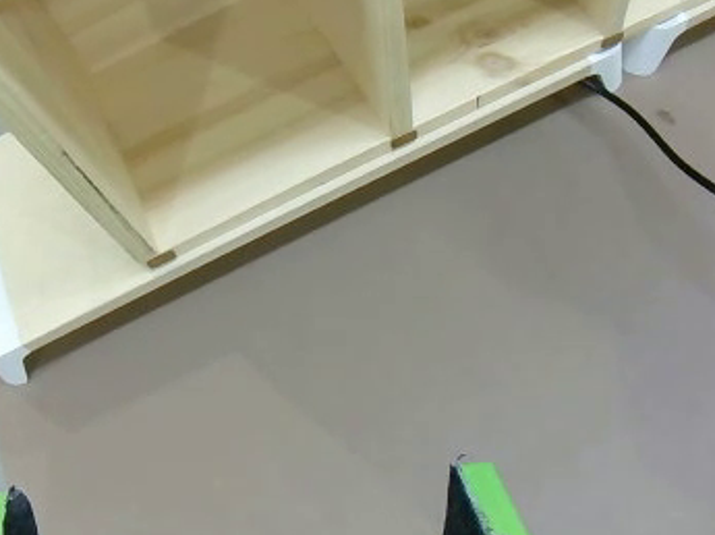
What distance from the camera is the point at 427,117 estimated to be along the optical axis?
20.52 inches

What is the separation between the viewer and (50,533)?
0.506 m

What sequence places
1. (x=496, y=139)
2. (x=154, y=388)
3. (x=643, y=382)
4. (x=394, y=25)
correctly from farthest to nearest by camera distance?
(x=496, y=139) → (x=154, y=388) → (x=643, y=382) → (x=394, y=25)

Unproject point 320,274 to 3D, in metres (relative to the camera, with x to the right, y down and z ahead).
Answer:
(-0.028, 0.005, 0.560)

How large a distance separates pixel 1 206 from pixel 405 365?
345 mm

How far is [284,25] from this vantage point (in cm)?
57.1

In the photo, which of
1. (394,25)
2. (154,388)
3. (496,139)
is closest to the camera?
(394,25)

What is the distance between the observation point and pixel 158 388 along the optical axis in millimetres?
541

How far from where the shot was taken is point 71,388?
54.9 cm

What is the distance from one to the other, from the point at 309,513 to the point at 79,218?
0.915ft

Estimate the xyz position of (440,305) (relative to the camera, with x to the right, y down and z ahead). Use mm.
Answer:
(60, 28, 541)

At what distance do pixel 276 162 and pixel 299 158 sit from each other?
1.6 cm

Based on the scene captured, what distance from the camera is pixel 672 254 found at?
1.759ft

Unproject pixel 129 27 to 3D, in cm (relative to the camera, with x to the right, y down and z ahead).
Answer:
(-17.6, -18.9, 55.0)

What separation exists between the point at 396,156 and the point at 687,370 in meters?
0.260

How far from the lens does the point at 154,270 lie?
51.9cm

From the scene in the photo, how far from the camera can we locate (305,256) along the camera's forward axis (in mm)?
566

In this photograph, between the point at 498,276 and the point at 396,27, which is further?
the point at 498,276

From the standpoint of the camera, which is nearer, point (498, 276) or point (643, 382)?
point (643, 382)

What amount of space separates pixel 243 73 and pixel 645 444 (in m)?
0.400

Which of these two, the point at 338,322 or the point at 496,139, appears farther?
the point at 496,139

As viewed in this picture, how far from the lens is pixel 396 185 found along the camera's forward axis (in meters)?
0.579

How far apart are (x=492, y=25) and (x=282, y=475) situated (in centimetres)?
36.2
